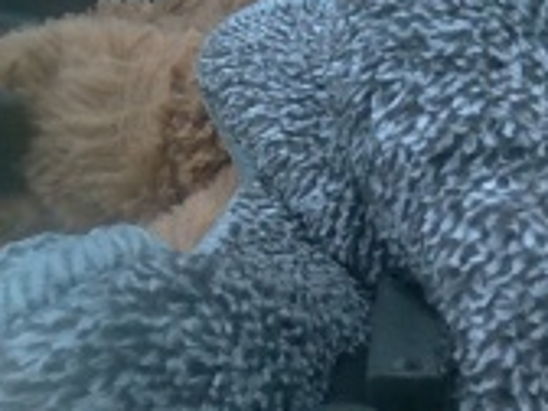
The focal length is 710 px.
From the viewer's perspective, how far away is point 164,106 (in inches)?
6.45

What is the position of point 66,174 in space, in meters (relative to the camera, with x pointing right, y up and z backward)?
(-0.043, 0.006, -0.168)

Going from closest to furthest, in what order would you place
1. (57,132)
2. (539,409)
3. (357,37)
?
1. (539,409)
2. (357,37)
3. (57,132)

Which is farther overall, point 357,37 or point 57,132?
point 57,132

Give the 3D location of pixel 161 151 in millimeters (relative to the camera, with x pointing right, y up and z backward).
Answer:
(-23, 11, -160)

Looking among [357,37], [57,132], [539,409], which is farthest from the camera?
[57,132]

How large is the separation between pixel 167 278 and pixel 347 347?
24mm

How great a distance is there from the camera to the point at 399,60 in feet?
0.289

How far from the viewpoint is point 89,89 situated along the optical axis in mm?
169

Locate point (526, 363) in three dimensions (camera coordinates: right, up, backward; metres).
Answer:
(0.027, -0.017, -0.071)

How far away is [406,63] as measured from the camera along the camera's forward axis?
3.45 inches

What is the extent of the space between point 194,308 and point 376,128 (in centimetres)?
3.1

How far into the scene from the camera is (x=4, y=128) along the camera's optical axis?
0.563ft

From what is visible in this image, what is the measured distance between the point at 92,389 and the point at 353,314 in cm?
3.2

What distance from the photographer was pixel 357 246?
0.308 feet

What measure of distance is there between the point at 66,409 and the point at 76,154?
0.297 ft

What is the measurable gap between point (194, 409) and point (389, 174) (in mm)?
36

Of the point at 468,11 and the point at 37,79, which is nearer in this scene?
the point at 468,11

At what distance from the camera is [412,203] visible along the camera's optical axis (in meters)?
0.083

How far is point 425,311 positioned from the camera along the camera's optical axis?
82mm

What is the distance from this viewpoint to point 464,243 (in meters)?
0.078

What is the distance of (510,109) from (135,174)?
97 millimetres

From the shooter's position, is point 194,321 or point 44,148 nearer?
point 194,321
